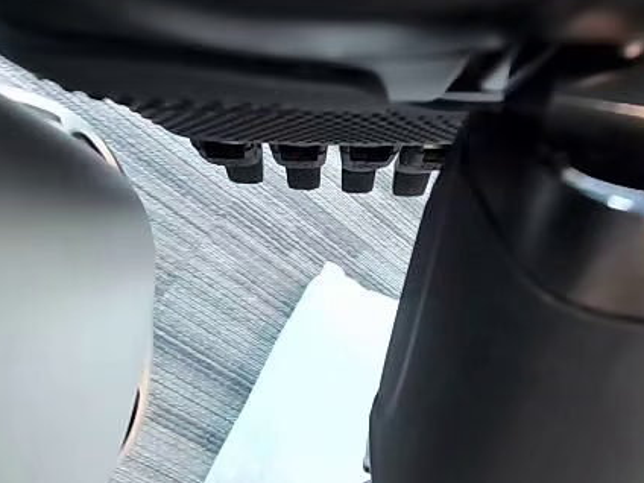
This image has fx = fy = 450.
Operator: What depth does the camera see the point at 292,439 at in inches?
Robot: 17.9 inches.
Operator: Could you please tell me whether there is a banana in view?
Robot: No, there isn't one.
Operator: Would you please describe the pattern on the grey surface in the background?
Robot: It has fine, streaky lines in lighter and darker shades of grey.
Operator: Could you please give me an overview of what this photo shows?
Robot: This is a close-up view past dark equipment, with a row of small black blocky parts hanging beneath a ridged black edge. A bright white item lies on a streaky grey surface below. A smooth grey rounded shape fills the left side, and a large black form fills the right.
